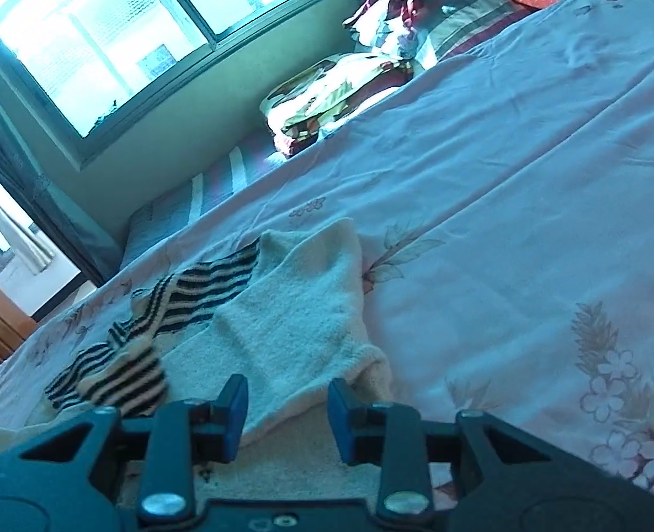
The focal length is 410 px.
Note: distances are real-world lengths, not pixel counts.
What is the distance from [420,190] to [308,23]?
5.865 feet

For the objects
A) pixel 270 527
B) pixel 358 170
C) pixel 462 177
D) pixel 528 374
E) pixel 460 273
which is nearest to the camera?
pixel 270 527

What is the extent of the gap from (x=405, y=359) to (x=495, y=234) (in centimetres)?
11.3

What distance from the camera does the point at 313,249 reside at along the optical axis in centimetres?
33.8

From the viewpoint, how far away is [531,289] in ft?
0.755

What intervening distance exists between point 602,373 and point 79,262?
2211 mm

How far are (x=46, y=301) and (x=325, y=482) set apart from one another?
148.43 inches

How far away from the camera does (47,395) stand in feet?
1.314

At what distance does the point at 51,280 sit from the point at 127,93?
7.503 feet

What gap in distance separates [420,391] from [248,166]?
4.869 ft

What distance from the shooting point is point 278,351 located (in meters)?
0.276

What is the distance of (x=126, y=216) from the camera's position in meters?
1.939

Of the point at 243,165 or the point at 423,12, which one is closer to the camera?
the point at 423,12

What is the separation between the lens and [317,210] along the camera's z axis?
415mm

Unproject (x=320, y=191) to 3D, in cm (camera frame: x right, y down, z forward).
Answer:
(-0.7, -8.2, 45.0)

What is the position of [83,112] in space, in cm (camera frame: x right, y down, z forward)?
(-125.4, -83.5, 177.9)

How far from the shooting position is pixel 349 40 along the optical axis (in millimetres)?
1822

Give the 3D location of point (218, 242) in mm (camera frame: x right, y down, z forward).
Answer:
(-128, -28, 478)

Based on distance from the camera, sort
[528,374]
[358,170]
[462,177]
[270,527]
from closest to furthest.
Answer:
1. [270,527]
2. [528,374]
3. [462,177]
4. [358,170]

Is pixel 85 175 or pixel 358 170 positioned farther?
pixel 85 175

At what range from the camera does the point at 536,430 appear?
0.564ft

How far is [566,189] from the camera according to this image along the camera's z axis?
0.875ft

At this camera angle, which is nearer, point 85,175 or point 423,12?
point 423,12
